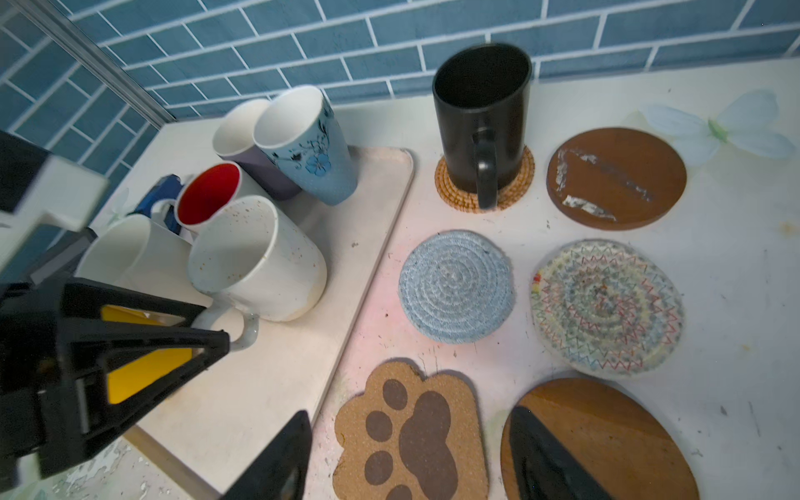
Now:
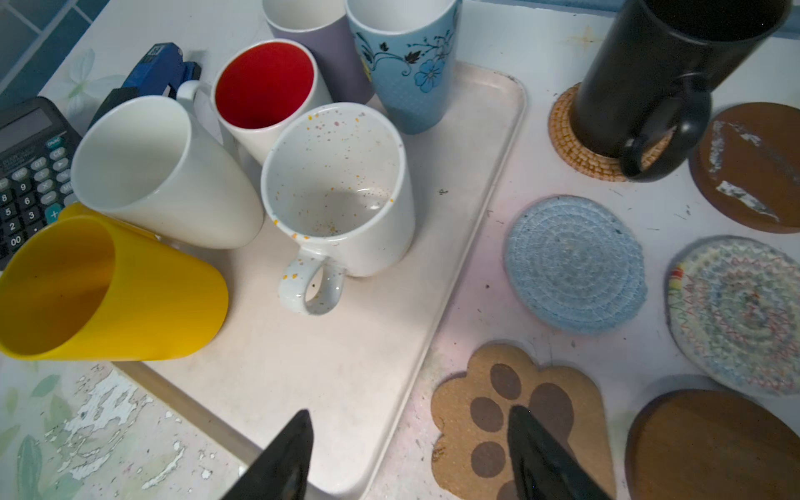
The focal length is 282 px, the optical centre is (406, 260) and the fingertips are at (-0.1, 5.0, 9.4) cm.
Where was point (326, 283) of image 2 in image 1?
[243, 327]
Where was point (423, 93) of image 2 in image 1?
[320, 177]
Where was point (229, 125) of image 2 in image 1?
[184, 225]
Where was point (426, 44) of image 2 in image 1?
[303, 147]
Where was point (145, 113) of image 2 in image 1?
[126, 227]
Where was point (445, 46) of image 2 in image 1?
[321, 145]
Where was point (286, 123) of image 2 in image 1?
[213, 216]
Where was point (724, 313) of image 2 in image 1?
[577, 306]
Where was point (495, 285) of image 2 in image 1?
[392, 313]
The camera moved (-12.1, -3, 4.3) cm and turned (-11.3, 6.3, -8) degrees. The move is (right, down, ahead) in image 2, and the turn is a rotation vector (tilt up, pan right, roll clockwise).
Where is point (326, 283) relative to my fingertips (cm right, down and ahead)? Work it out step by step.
In image 1: (243, 327)
Lens distortion: small
Without the rotation = (243, 327) rotated by (11.3, -6.3, 8) degrees = (198, 247)
Shift in x = 198 - 326 = -128 px
Pixels from centre = 198 - 406 = -208 px
Depth = (focal length * move right - pixels from centre * move ahead) / shift = (282 * (-12.1) - (-208) * 4.3) / (-128) = (-3412.2 - (-894.4)) / (-128) = -2517.8 / (-128) = 19.7 cm
Right of the camera ≈ -5.7 cm
Down from the camera ≈ 1.5 cm
Offset = (right, down, depth) - fingertips = (-5.7, 1.5, 19.7) - (-0.1, 5.0, 9.4) = (-5.6, -3.5, 10.3) cm
Between the fingers? no
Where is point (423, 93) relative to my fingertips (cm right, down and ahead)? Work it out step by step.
In image 1: (320, 177)
Lens distortion: small
Without the rotation = (320, 177) rotated by (11.3, -6.3, 8) degrees = (294, 92)
Shift in x = 294 - 423 = -129 px
Pixels from centre = 294 - 406 = -112 px
Depth = (focal length * move right - pixels from centre * move ahead) / shift = (282 * (-12.1) - (-112) * 4.3) / (-129) = (-3412.2 - (-481.6)) / (-129) = -2930.6 / (-129) = 22.7 cm
Right of the camera ≈ 1.3 cm
Down from the camera ≈ -12.6 cm
Offset = (right, down, depth) - fingertips = (1.3, -12.6, 22.7) - (-0.1, 5.0, 9.4) = (1.4, -17.6, 13.3) cm
Between the fingers? no
